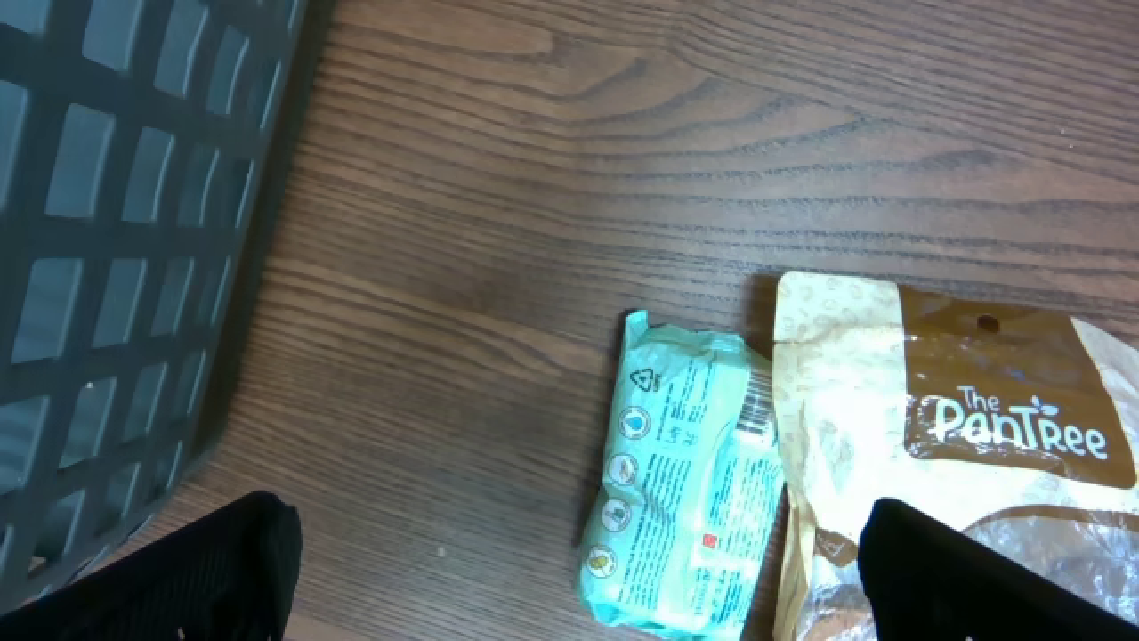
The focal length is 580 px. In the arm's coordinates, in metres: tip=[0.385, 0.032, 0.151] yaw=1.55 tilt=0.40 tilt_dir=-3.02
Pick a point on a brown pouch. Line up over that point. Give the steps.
Brown pouch: at (958, 401)
Going straight down, the gripper lands at: (590, 379)
Gap right in the image ≈ 0.128 m
Gap up in the image ≈ 0.002 m
Image right, in the arm's axes = (cos(yaw), sin(yaw)) = (cos(1.55), sin(1.55)) = (0.021, 1.000)
Image up, in the arm's axes = (-sin(yaw), cos(yaw)) = (-1.000, 0.021)
Move = gap right × image right + gap up × image up = 0.128 × (0.021, 1.000) + 0.002 × (-1.000, 0.021) = (0.001, 0.128) m
New position = tip + move = (0.385, 0.032) + (0.001, 0.128) = (0.386, 0.160) m
Length of the move = √(0.001² + 0.128²) = 0.128 m
Lined up to begin with (within 0.02 m)? 0.128 ≥ 0.02, so no
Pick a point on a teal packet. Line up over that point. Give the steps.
Teal packet: at (682, 519)
Going straight down, the gripper lands at: (590, 379)
Gap right in the image ≈ 0.038 m
Gap up in the image ≈ -0.050 m
Image right, in the arm's axes = (cos(yaw), sin(yaw)) = (cos(1.55), sin(1.55)) = (0.021, 1.000)
Image up, in the arm's axes = (-sin(yaw), cos(yaw)) = (-1.000, 0.021)
Move = gap right × image right + gap up × image up = 0.038 × (0.021, 1.000) + (-0.050) × (-1.000, 0.021) = (0.051, 0.037) m
New position = tip + move = (0.385, 0.032) + (0.051, 0.037) = (0.436, 0.069) m
Length of the move = √(0.051² + 0.037²) = 0.063 m
Lined up to begin with (within 0.02 m)? 0.063 ≥ 0.02, so no
